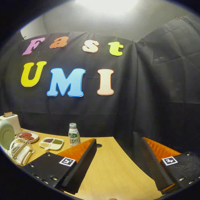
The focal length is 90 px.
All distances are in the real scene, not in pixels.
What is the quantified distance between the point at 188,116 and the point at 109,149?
585 millimetres

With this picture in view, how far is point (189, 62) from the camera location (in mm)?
363

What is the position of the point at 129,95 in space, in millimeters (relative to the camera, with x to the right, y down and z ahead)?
(304, -49, 897)

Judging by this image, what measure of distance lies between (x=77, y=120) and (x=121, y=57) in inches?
36.15

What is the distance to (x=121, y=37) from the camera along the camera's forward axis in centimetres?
98.5

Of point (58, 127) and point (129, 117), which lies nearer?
point (58, 127)

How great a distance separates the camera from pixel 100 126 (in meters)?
0.828

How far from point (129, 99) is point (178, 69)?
58.0 cm

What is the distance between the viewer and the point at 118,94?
897 millimetres

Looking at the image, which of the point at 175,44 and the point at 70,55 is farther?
the point at 70,55

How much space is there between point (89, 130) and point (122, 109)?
1.324 feet

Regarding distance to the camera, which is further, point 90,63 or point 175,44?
point 90,63

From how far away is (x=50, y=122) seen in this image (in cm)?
74.3

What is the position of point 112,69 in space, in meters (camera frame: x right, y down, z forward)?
(0.118, -0.379, 0.914)

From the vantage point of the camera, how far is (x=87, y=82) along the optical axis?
852mm

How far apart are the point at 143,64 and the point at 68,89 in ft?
2.761

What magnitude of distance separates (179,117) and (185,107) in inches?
3.78

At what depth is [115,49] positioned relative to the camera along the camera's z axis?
95.4cm

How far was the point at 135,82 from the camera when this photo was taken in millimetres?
909

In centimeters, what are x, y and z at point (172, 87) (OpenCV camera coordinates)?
(55.4, -12.4, 54.0)

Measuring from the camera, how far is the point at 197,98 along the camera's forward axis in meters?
0.333
